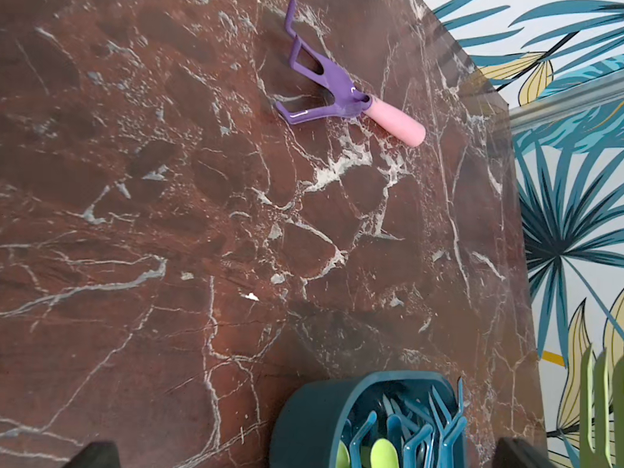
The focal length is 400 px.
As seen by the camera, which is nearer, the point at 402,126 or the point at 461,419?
the point at 461,419

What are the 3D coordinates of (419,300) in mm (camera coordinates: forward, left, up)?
(430, -116, -67)

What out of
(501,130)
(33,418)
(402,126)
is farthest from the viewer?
(501,130)

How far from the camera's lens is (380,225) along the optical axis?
0.395 meters

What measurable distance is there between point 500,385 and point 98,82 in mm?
585

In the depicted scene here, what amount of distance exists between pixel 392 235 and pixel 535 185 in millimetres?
548

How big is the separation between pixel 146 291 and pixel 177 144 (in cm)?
8.5

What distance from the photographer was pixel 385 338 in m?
0.372

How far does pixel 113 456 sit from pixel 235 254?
17.1 centimetres

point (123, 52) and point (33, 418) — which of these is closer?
point (33, 418)

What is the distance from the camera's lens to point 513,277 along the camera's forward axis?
67.0cm

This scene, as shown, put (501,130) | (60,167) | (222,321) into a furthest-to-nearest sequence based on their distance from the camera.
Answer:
(501,130) > (222,321) > (60,167)

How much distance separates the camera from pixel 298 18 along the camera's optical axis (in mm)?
346

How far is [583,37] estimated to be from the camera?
0.641 m

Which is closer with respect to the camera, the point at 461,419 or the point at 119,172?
the point at 119,172

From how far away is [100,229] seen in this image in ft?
0.660

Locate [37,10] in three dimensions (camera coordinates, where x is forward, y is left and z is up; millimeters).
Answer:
(194, 136, 104)

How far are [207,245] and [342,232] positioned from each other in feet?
0.450

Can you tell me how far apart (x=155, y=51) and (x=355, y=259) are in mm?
218

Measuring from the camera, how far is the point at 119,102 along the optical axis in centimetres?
21.8

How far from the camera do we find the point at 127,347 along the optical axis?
7.97 inches

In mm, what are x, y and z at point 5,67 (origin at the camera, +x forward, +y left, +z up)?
(180, 142, 72)

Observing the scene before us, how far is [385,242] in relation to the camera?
39.7 centimetres
